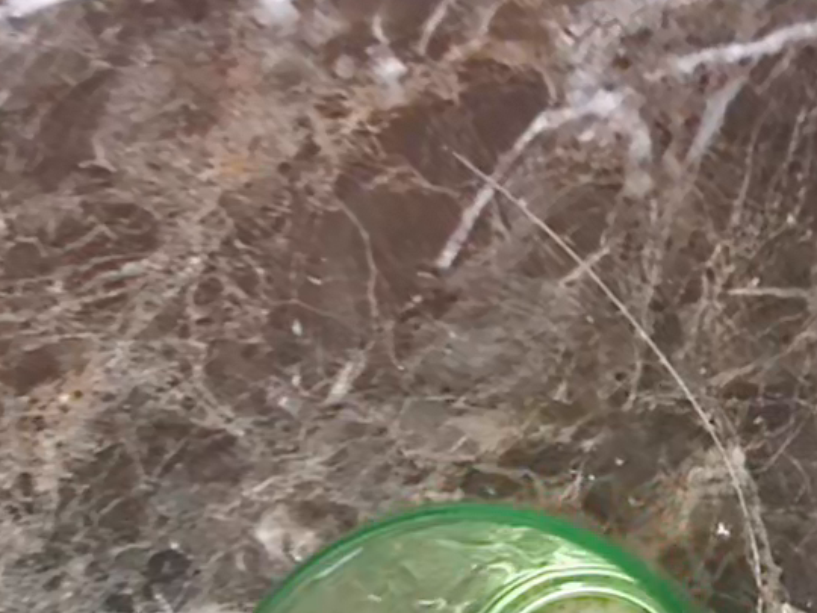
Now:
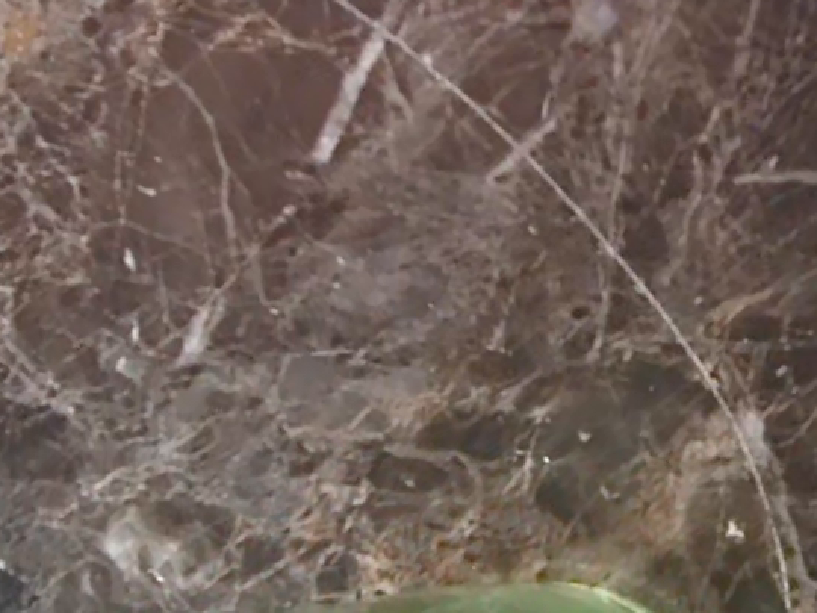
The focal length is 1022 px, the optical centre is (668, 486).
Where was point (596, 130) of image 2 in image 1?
[637, 255]
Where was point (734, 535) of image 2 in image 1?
[722, 533]
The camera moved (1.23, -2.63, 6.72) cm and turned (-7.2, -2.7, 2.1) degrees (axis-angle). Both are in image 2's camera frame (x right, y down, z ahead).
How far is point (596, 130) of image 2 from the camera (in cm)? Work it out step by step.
Match in image 1: (637, 255)
Lens distortion: small, but non-square pixels can throw off triangulation
Depth ≈ 15.8 cm
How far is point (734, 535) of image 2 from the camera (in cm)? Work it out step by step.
Match in image 1: (722, 533)
Lens distortion: small
With the camera's turn undone = (722, 533) rotated by (7.2, 2.7, -2.1) degrees = (770, 401)
Shift in y = 401 - 535 = -134 px
Pixels from centre = 401 - 486 = -85 px
Depth = (focal length * move down - pixels from centre * move ahead) / shift = (1022 * (-2.63) - (-85) * 6.72) / (-134) = (-2687.86 - (-571.2)) / (-134) = -2116.66 / (-134) = 15.8 cm
